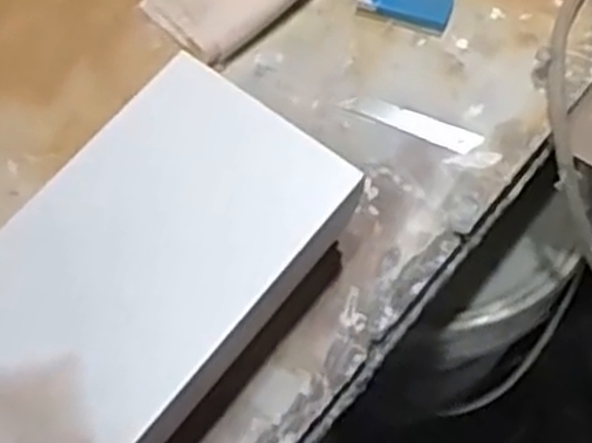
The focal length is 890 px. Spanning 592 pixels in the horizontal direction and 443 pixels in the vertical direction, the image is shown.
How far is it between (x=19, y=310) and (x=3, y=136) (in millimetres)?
195

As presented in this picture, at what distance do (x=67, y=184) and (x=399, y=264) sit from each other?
219 mm

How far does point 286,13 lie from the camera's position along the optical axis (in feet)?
2.208

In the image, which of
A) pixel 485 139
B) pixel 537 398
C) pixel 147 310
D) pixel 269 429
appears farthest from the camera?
pixel 537 398

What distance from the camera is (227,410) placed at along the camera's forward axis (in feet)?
1.825

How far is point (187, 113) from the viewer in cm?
52.8

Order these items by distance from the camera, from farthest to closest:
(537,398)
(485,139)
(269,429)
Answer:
(537,398) → (485,139) → (269,429)

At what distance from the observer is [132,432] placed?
18.34 inches

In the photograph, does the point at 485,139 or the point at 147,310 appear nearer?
the point at 147,310

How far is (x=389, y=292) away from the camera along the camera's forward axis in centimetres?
58.7

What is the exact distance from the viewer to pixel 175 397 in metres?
0.476

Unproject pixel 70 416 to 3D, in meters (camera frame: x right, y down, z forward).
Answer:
(-0.117, 0.101, 0.468)

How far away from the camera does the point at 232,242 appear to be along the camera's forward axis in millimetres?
503

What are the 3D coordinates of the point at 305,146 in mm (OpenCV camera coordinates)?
(6, -44, 522)

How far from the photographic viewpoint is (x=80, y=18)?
2.253 ft

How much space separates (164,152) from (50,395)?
15.0 centimetres

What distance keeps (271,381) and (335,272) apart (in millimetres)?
84

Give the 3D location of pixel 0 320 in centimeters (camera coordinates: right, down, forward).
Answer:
(-16.1, 5.4, 48.9)

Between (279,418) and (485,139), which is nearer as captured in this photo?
(279,418)

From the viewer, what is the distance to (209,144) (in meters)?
0.523

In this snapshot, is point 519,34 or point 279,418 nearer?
point 279,418

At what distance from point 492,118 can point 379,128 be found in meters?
0.080

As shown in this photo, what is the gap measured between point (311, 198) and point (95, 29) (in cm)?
27.4
